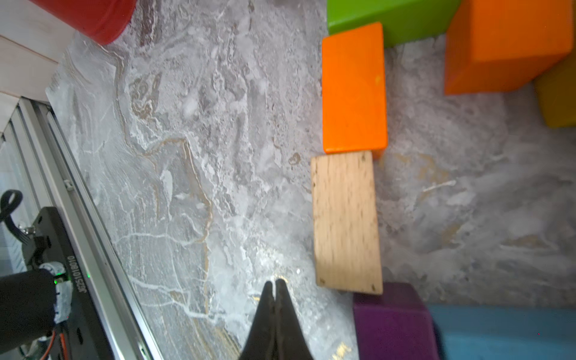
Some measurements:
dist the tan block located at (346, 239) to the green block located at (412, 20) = 10.6 cm
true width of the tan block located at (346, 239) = 2.8 cm
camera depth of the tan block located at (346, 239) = 9.2 cm
